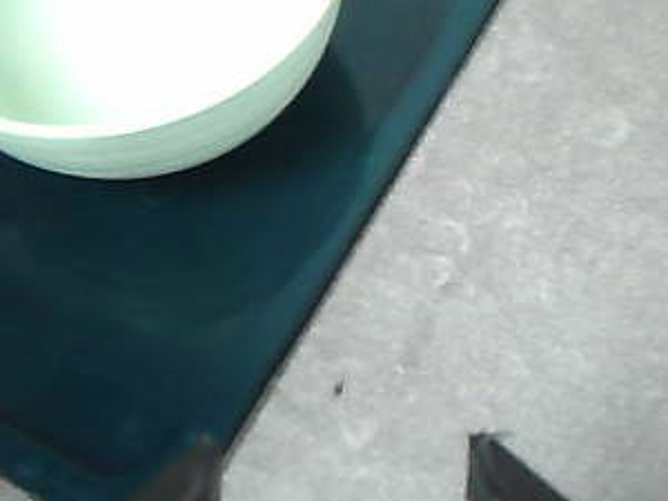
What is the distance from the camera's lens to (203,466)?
0.382ft

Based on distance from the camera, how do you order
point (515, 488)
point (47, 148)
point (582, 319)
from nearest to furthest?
1. point (515, 488)
2. point (47, 148)
3. point (582, 319)

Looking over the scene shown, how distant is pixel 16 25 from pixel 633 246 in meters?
0.201

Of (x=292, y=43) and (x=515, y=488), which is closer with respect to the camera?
(x=515, y=488)

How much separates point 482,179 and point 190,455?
0.199 m

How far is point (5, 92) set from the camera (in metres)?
0.304

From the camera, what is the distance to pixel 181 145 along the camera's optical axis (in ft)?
0.865

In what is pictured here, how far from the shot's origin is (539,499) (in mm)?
106

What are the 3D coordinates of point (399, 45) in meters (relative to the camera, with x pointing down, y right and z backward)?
(-0.067, 0.021, -0.326)

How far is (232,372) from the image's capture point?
0.275 meters

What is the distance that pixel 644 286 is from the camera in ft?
0.928

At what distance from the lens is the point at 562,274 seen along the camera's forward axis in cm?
28.7

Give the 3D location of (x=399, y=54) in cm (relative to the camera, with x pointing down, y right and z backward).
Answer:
(-6.4, 2.1, -32.5)

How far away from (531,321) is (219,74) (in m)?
0.125

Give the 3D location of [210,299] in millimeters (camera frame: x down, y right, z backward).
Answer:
(14, -35, -288)

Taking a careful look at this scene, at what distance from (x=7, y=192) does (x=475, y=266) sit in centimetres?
14.5

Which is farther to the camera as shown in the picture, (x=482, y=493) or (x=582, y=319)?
(x=582, y=319)

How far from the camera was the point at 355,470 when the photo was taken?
0.265m

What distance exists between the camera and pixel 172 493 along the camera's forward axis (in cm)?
10.8

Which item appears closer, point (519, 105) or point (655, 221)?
point (655, 221)

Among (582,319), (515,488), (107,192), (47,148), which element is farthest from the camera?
(107,192)

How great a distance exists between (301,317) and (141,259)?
0.052 meters

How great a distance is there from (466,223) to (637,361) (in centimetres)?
6.2
